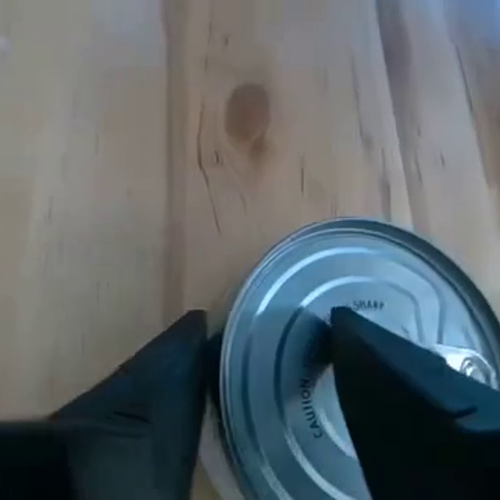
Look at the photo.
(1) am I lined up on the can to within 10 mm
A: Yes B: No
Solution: B
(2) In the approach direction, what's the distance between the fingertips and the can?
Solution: 6 mm
